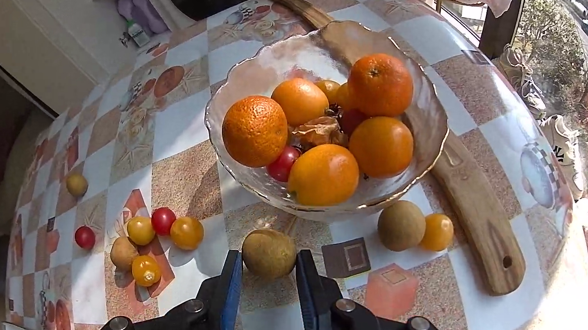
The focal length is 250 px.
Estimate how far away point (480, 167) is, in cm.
11.8
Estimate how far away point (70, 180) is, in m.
0.215
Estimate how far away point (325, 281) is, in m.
0.092
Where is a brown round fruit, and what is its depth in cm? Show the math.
Pixel: (269, 253)
Edge pixels: (263, 279), (273, 229)
Size in pixels = √((273 − 263)² + (279 − 229)²) = 51 px
Physical size ≈ 2.4 cm
Distance = focal length × physical size / size in pixels = 250 × 2.4 / 51 = 11.8 cm
